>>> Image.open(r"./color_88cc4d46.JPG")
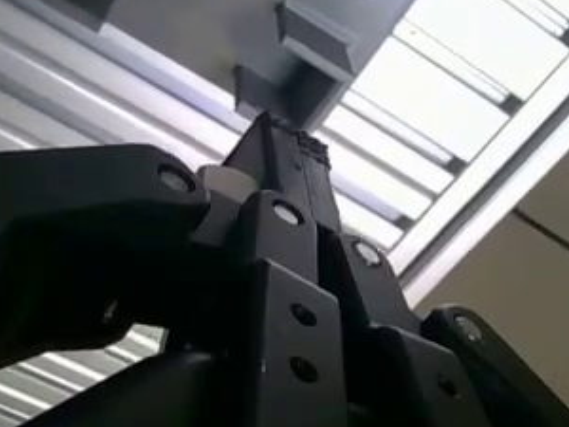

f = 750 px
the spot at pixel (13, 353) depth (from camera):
96 millimeters
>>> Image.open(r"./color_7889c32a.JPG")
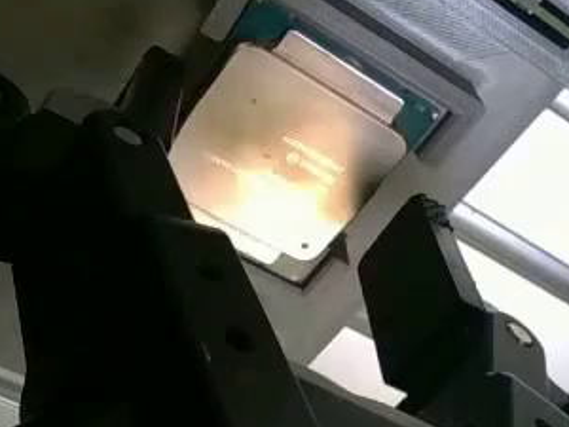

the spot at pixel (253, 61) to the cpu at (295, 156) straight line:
22 millimeters
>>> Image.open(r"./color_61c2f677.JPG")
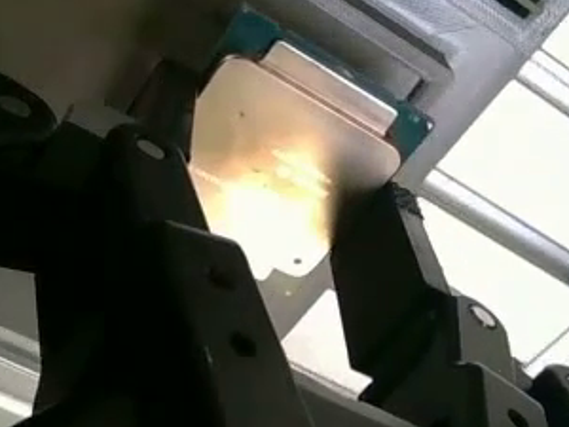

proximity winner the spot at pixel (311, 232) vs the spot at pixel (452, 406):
the spot at pixel (452, 406)
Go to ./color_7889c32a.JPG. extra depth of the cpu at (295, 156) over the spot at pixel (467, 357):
36 millimeters
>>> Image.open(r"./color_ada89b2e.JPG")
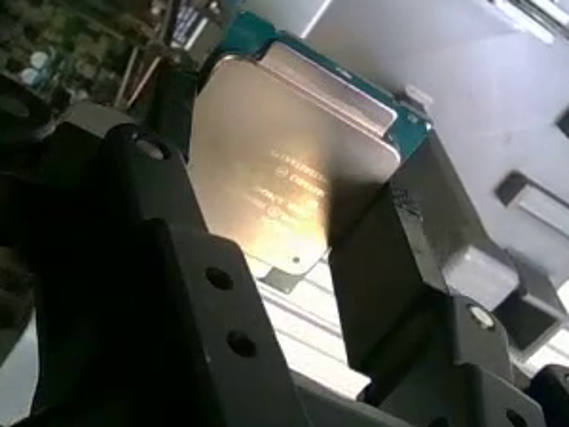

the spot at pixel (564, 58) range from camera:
364 millimeters
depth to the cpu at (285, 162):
148 millimeters
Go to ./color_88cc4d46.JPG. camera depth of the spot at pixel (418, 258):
405 millimeters
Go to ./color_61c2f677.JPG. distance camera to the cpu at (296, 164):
147 millimeters
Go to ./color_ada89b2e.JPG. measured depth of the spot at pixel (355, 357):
136 millimeters
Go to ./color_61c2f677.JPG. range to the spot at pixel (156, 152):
112 millimeters
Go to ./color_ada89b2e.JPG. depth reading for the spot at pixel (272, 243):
157 millimeters
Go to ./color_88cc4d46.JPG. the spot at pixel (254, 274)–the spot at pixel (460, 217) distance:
307 millimeters
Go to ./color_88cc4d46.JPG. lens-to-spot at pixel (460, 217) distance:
390 millimeters
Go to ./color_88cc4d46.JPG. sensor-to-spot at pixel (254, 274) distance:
97 millimeters
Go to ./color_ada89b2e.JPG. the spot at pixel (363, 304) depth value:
143 millimeters
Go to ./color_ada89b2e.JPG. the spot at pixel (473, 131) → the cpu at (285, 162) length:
254 millimeters
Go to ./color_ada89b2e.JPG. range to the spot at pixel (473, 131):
382 millimeters
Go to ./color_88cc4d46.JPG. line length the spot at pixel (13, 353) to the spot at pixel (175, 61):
247 millimeters
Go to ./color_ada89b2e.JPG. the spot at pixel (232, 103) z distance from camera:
139 millimeters
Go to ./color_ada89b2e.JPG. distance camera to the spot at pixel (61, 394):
91 millimeters
